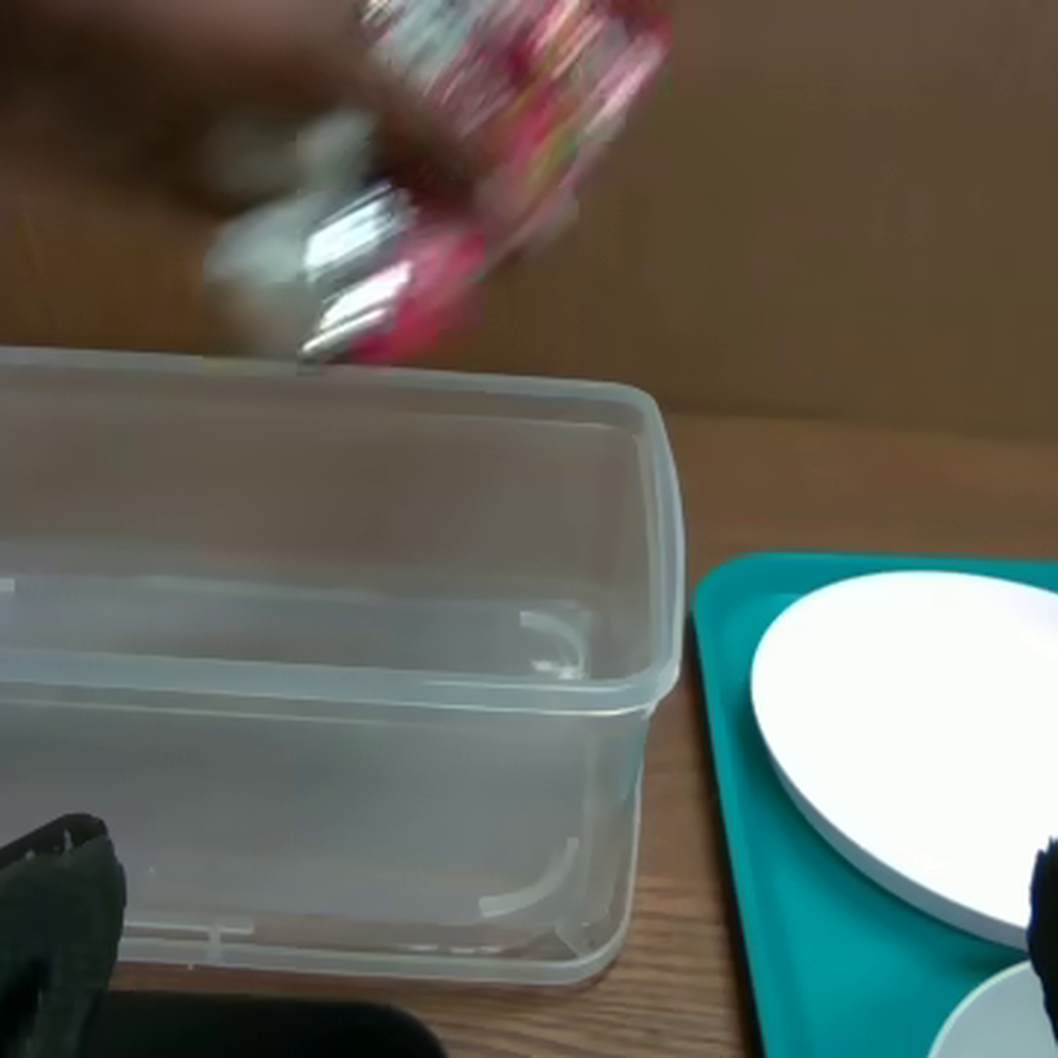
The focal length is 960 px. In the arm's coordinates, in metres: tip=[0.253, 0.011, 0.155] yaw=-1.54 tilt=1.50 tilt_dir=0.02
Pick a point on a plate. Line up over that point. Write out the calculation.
Plate: at (985, 718)
Where the gripper would land: below the image
Error right in the image: about 0.165 m
Error up in the image: about 0.212 m
Image right, in the arm's axes = (cos(yaw), sin(yaw)) = (cos(-1.54), sin(-1.54)) = (0.031, -1.000)
Image up, in the arm's axes = (-sin(yaw), cos(yaw)) = (1.000, 0.031)
Move = error right * image right + error up * image up = 0.165 * (0.031, -1.000) + 0.212 * (1.000, 0.031) = (0.217, -0.158) m
Goal = tip + move = (0.253, 0.011) + (0.217, -0.158) = (0.470, -0.147) m
Distance to move = sqrt(0.217^2 + (-0.158)^2) = 0.268 m
Lined up before moving (within 0.02 m)? 0.268 >= 0.02, so no
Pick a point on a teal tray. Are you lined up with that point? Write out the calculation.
Teal tray: at (862, 971)
Where the gripper would land: below the image
Error right in the image: about 0.091 m
Error up in the image: about 0.106 m
Image right, in the arm's axes = (cos(yaw), sin(yaw)) = (cos(-1.54), sin(-1.54)) = (0.031, -1.000)
Image up, in the arm's axes = (-sin(yaw), cos(yaw)) = (1.000, 0.031)
Move = error right * image right + error up * image up = 0.091 * (0.031, -1.000) + 0.106 * (1.000, 0.031) = (0.109, -0.088) m
Goal = tip + move = (0.253, 0.011) + (0.109, -0.088) = (0.362, -0.077) m
Distance to move = sqrt(0.109^2 + (-0.088)^2) = 0.140 m
Lined up (within 0.02 m)? 0.140 >= 0.02, so no
